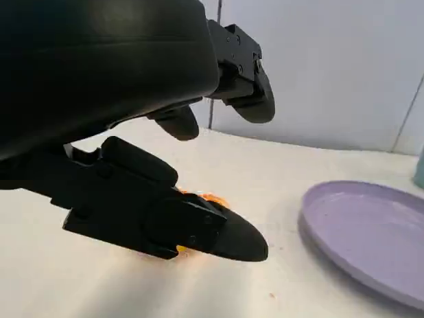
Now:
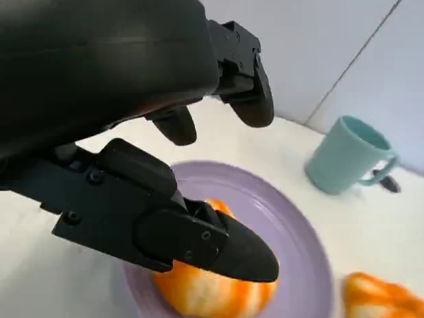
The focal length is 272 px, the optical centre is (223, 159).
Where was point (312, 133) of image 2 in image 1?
[404, 157]
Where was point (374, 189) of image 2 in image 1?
out of view
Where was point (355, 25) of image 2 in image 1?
[411, 60]
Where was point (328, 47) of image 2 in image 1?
[394, 82]
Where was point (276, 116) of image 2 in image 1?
[364, 151]
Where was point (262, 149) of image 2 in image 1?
[368, 175]
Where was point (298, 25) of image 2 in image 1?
[363, 73]
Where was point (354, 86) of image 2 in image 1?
out of view
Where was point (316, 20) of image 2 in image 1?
[377, 66]
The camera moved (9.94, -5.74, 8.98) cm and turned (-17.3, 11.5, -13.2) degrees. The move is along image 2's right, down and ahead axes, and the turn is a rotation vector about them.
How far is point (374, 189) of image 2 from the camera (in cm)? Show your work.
Same point in image 1: out of view, so can't triangulate
Depth by eye: about 46.5 cm
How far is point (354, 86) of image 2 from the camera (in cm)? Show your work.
Same point in image 1: out of view, so can't triangulate
Depth by eye: about 45.8 cm
